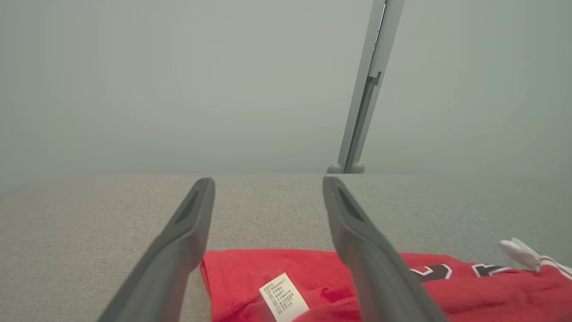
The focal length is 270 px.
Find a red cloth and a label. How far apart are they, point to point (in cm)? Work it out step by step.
Red cloth: pixel (511, 305), depth ≈ 19.3 cm
Label: pixel (284, 300), depth ≈ 20.0 cm
Difference in the image plane ≈ 16.7 cm
Depth difference = 20.0 − 19.3 = 0.7 cm
Total distance = √(difference in the image plane² + depth difference²) = √(16.7² + 0.7²) = 16.7 cm
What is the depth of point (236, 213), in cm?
35.4
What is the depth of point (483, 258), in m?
0.31
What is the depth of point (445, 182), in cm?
48.9
